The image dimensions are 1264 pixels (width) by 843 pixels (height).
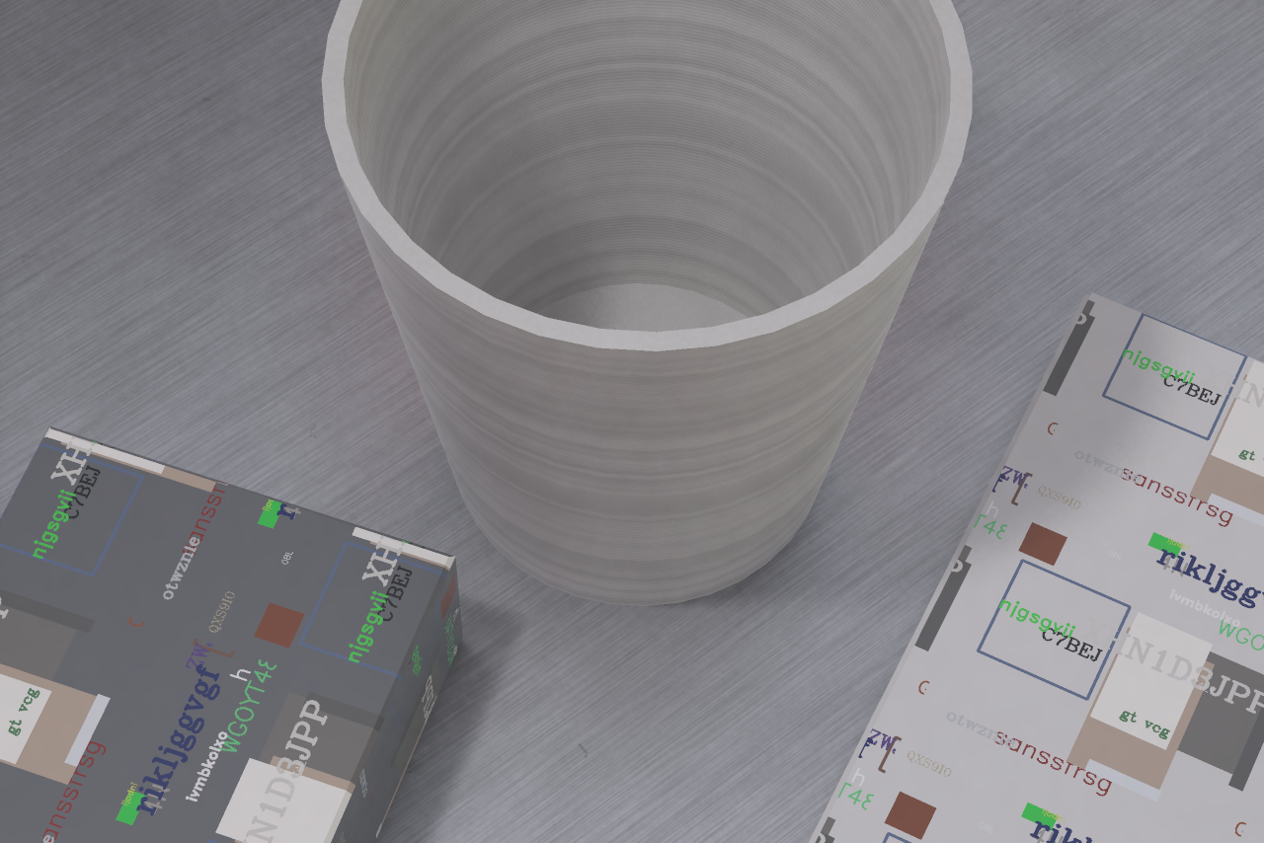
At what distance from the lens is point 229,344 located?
49.8 cm

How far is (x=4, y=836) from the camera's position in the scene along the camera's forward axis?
421 millimetres

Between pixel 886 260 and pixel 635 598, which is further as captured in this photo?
pixel 635 598

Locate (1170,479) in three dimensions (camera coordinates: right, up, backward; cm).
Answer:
(8.7, -0.9, -47.2)

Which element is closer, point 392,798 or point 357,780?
point 357,780

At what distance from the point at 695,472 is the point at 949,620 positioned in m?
0.060

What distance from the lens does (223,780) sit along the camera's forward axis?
0.426m

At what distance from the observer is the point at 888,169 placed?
436 mm

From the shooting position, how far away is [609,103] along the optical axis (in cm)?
46.6

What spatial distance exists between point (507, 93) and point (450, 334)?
0.227ft

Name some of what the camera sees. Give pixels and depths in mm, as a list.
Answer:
- cup [645,231]: 490 mm

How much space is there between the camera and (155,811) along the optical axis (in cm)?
42.3

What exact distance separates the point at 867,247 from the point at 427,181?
6.8cm

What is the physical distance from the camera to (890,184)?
43.6 cm

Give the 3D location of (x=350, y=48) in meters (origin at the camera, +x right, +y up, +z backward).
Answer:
(-0.039, 0.052, -0.407)

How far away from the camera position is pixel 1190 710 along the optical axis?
45.2cm

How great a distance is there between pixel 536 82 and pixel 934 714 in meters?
0.116
